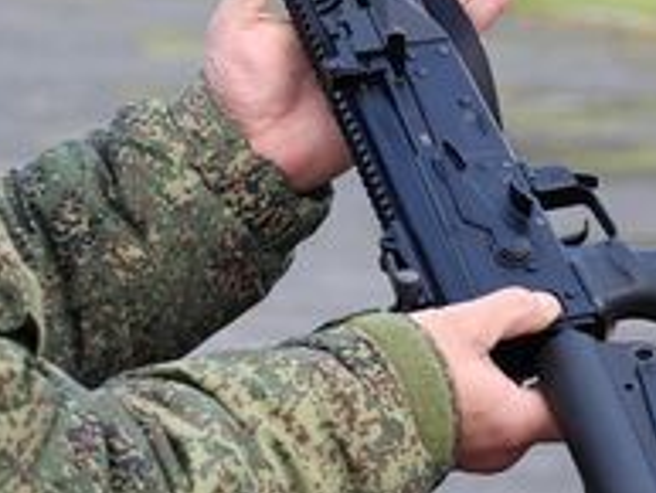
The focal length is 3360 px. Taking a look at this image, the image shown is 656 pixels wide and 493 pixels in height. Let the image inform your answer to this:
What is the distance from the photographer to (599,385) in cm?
279

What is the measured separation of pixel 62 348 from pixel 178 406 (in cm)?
66

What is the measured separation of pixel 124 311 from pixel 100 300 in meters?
0.02

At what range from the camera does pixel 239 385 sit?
2634mm

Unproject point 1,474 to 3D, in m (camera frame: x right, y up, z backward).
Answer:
(-0.23, -0.16, -2.40)

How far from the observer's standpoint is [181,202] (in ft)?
10.8

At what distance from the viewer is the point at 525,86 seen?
58.0 feet

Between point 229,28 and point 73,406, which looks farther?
point 229,28

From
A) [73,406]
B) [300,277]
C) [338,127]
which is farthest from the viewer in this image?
[300,277]

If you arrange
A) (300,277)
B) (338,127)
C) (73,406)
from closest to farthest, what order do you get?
(73,406), (338,127), (300,277)

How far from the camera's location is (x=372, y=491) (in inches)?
104

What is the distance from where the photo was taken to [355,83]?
3.17 meters

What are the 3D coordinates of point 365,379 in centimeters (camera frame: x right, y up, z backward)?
(3, -10, -266)

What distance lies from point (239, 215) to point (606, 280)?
1.65 feet

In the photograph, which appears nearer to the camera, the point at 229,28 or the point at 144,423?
the point at 144,423

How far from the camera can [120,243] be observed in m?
3.26

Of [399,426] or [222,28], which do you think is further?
[222,28]

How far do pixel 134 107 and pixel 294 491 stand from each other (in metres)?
0.87

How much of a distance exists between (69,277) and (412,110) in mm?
388

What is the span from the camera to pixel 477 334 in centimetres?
276

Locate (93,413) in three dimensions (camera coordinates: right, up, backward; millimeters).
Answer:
(-174, -124, -2517)

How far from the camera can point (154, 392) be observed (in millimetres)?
2622

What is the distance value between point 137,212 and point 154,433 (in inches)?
29.1
